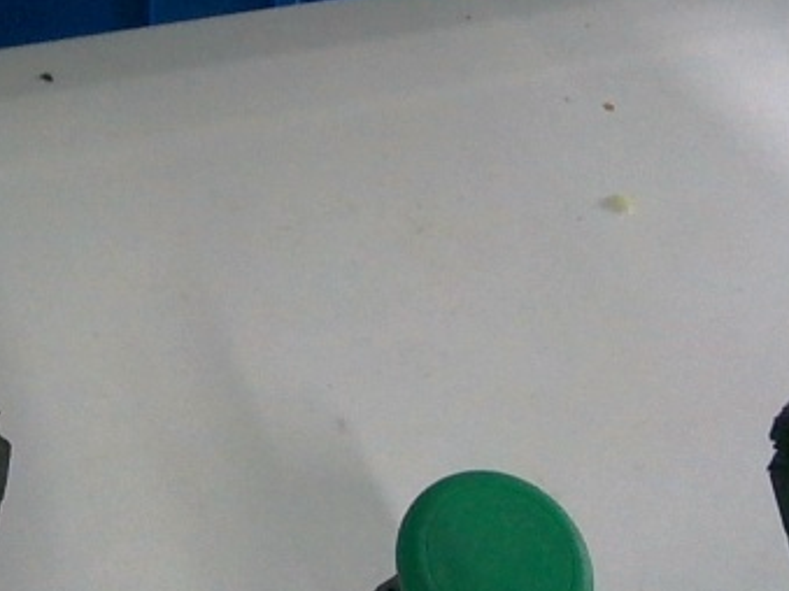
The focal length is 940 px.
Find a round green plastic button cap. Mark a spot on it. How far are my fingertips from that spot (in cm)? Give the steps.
Where the fingertips would meet: pixel (389, 430), depth ~ 10.1 cm
Round green plastic button cap: pixel (492, 559), depth ~ 17.9 cm
Ahead = object depth - fingertip depth = 17.9 - 10.1 = 7.8 cm
Right of the fingertips ~ 2.7 cm
Down from the fingertips ~ 4.3 cm
Total distance = sqrt(ahead**2 + right**2 + down**2) = sqrt(7.8**2 + 2.7**2 + 4.3**2) = 9.3 cm
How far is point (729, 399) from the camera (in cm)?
31.1
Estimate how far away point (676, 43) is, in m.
0.469
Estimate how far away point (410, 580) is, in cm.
17.8
